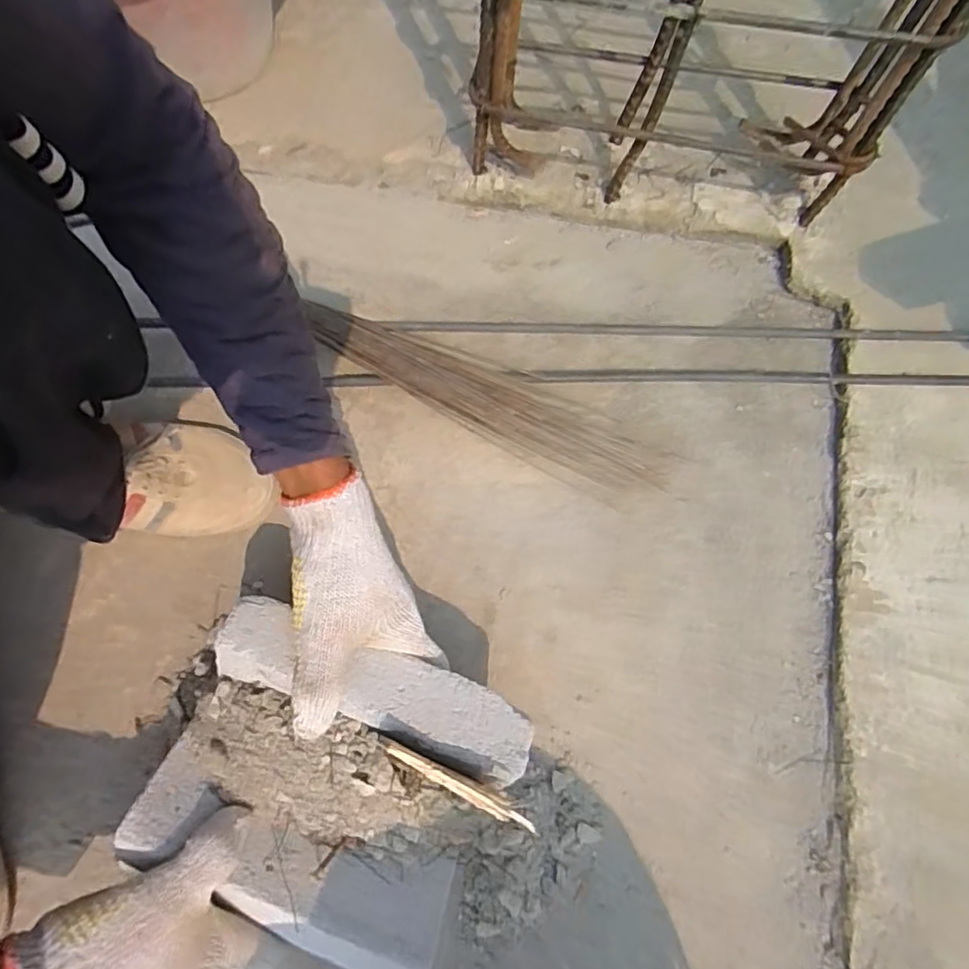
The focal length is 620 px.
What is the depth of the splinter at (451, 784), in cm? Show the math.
Endpoints: (380, 745), (536, 827)
Real span ≈ 10.6 cm
Span in the image = √((536 - 380)² + (827 - 745)²) = 176 px
Depth = focal length · real span / span in the image = 620 · 10.6 / 176 = 37.3 cm
